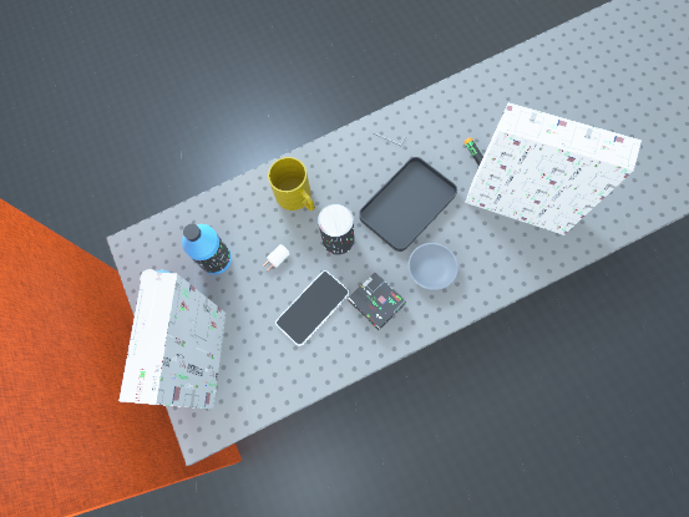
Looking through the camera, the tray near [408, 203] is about 43.6 inches away.
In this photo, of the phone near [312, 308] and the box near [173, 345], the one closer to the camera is the box.
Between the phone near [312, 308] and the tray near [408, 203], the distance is 11.7 inches.
